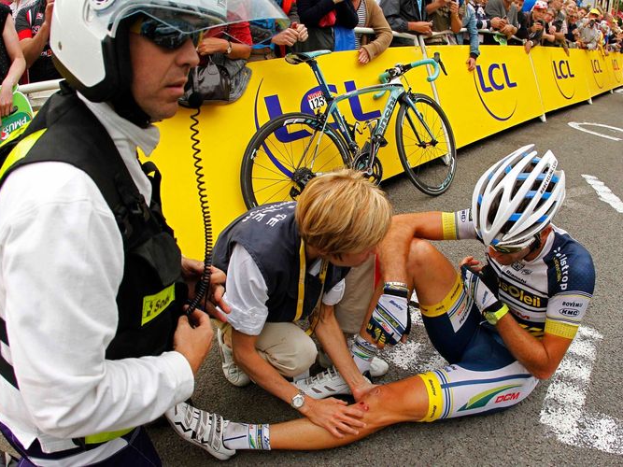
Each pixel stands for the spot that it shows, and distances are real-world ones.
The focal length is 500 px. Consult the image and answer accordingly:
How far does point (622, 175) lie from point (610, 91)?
32.4 feet

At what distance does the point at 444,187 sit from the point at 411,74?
1.51 m

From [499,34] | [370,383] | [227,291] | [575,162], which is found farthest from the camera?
[499,34]

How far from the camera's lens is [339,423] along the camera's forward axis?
84.4 inches

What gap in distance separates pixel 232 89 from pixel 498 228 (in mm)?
2382

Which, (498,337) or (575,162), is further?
(575,162)

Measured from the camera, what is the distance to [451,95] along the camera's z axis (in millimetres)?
6304

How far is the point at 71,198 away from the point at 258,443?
1526 mm

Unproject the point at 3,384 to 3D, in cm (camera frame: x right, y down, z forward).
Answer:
(-82, 40, 133)

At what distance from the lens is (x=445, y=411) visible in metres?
2.24

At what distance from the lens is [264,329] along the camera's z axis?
2.29 m

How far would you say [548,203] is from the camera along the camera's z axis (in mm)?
2132

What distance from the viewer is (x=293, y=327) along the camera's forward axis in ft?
7.64

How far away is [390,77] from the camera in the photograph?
4.84 meters

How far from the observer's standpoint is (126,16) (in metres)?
1.07

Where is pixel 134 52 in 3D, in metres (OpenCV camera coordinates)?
(-0.40, -0.41, 1.12)

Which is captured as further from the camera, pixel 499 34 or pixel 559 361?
pixel 499 34

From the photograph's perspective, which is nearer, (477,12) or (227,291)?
(227,291)

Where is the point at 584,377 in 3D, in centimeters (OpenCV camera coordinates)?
(147, 78, 266)

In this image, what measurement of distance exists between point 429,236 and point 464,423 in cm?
93

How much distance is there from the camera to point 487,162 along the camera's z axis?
6220 mm

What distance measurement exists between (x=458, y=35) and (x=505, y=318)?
19.7ft

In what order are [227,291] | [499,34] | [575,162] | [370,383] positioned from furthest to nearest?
[499,34]
[575,162]
[370,383]
[227,291]
